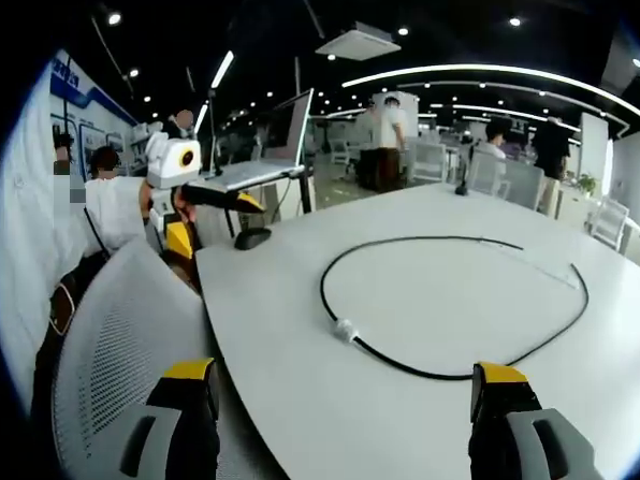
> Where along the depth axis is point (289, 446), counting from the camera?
Looks like 14.4 cm.
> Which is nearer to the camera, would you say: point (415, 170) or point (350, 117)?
Point (415, 170) is closest.
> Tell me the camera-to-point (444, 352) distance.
I'd say 22.0 cm.
